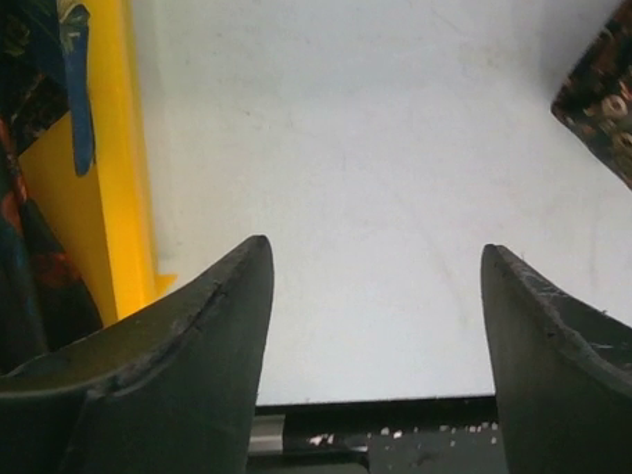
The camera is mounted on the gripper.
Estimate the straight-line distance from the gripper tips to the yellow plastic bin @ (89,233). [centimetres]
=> 17.9 centimetres.
